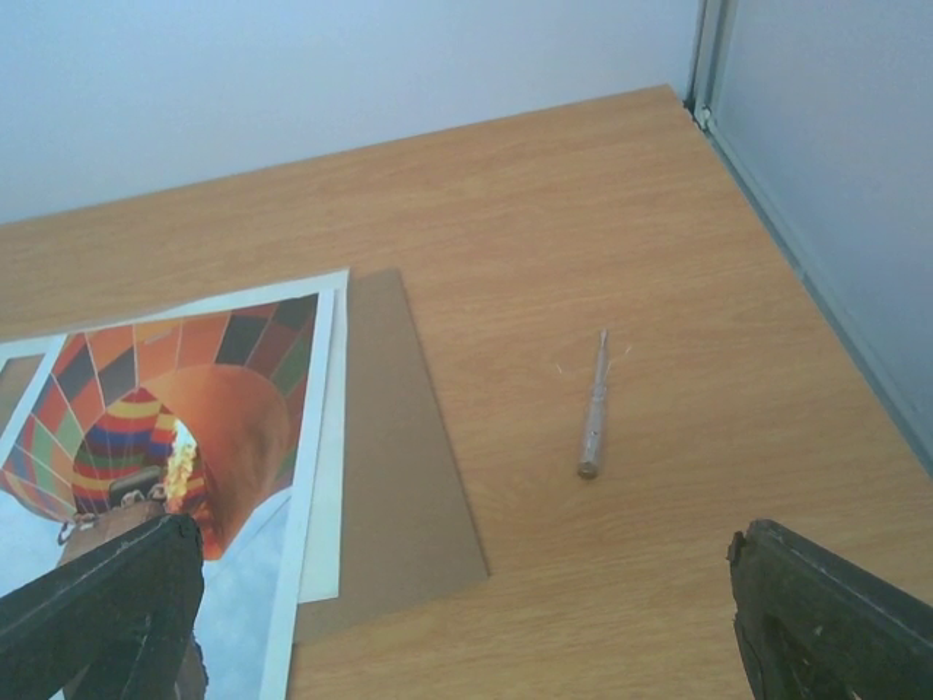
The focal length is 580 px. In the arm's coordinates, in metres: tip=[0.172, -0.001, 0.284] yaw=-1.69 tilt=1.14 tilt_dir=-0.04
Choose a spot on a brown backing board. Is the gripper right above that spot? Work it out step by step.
Brown backing board: pixel (401, 452)
Going straight down, the gripper lands: below the image
Offset right in the image ≈ -0.094 m
Offset up in the image ≈ 0.174 m
Image right, in the arm's axes = (cos(yaw), sin(yaw)) = (cos(-1.69), sin(-1.69)) = (-0.119, -0.993)
Image up, in the arm's axes = (-sin(yaw), cos(yaw)) = (0.993, -0.119)
Move = offset right · image right + offset up · image up = -0.094 · (-0.119, -0.993) + 0.174 · (0.993, -0.119) = (0.184, 0.073) m
Goal = tip + move = (0.172, -0.001) + (0.184, 0.073) = (0.356, 0.072) m
Distance to move = √(0.184² + 0.073²) = 0.198 m
Lined up (within 0.02 m)? 0.198 ≥ 0.02, so no
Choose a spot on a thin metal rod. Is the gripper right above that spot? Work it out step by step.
Thin metal rod: pixel (594, 409)
Going straight down, the gripper lands: below the image
Offset right in the image ≈ 0.049 m
Offset up in the image ≈ 0.196 m
Image right, in the arm's axes = (cos(yaw), sin(yaw)) = (cos(-1.69), sin(-1.69)) = (-0.119, -0.993)
Image up, in the arm's axes = (-sin(yaw), cos(yaw)) = (0.993, -0.119)
Move = offset right · image right + offset up · image up = 0.049 · (-0.119, -0.993) + 0.196 · (0.993, -0.119) = (0.189, -0.072) m
Goal = tip + move = (0.172, -0.001) + (0.189, -0.072) = (0.361, -0.073) m
Distance to move = √(0.189² + (-0.072)²) = 0.202 m
Lined up (within 0.02 m)? 0.202 ≥ 0.02, so no
